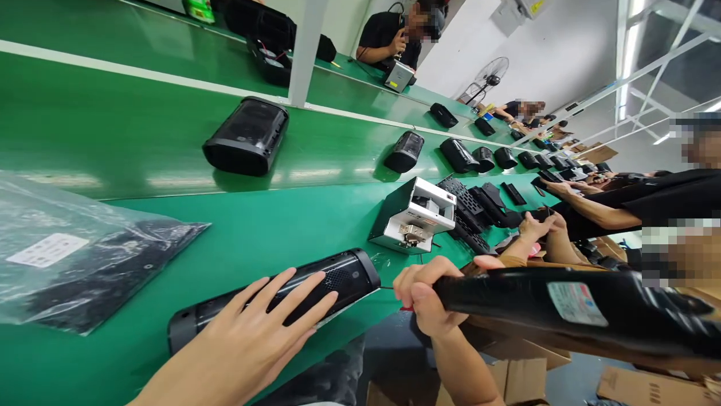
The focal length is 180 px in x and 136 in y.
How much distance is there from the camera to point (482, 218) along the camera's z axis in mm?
617

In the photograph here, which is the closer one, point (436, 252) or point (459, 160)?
point (436, 252)

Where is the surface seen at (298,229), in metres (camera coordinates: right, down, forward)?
(-0.120, 0.068, 0.378)

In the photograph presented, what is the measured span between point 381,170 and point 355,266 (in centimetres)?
44.7

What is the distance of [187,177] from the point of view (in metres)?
0.387

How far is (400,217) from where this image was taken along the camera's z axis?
390mm

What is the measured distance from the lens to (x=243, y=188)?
0.425 metres

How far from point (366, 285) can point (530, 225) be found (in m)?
0.679

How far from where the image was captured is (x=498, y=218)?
606 millimetres

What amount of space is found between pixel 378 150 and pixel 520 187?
1.109 meters

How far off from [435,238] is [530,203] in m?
1.053

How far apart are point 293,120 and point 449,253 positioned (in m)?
0.711

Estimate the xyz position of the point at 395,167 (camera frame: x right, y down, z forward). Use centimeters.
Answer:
(12.0, -16.2, 60.6)

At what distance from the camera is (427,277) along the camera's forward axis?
16.3 centimetres

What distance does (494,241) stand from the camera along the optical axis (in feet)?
2.221

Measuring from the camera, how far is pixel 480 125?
60.45 inches

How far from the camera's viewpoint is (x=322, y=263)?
288 millimetres

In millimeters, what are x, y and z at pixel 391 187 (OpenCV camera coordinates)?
(100, -66, 568)

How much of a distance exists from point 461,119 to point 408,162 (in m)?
1.844
